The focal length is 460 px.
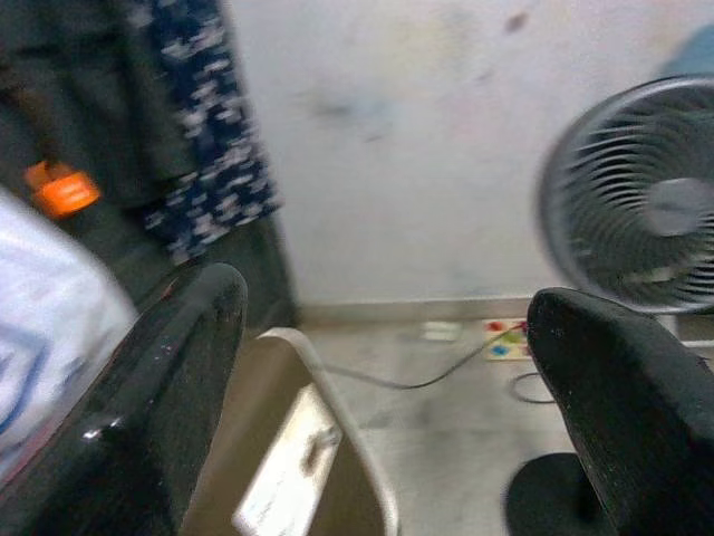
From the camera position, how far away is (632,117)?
0.467 m

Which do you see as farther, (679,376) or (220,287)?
(220,287)

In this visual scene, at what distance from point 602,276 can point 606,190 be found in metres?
0.099

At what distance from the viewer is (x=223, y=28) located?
37.99 inches

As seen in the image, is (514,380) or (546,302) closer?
(546,302)

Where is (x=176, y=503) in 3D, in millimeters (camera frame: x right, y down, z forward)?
(-28, 36, 69)

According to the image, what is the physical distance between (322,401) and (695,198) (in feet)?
1.448

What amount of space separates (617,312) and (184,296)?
7.6cm

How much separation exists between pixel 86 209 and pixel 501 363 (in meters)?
1.044

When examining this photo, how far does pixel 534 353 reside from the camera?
0.334ft

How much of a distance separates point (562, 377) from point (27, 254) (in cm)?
32.2

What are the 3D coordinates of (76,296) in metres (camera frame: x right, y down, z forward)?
(-0.187, 0.017, 0.296)

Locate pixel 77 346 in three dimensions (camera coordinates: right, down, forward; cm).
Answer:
(-17.8, 4.8, 28.3)

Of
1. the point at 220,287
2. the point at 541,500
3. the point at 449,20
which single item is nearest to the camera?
the point at 220,287

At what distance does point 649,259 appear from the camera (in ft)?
1.661

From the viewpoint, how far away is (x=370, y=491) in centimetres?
35.5

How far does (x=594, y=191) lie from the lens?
1.627 ft

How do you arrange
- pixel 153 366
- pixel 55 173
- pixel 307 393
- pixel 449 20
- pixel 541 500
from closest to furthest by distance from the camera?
1. pixel 153 366
2. pixel 307 393
3. pixel 55 173
4. pixel 541 500
5. pixel 449 20

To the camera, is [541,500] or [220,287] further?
[541,500]

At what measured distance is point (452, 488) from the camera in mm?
928

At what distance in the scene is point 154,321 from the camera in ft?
0.231

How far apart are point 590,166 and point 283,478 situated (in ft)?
1.442

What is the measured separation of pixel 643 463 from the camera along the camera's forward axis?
0.213ft
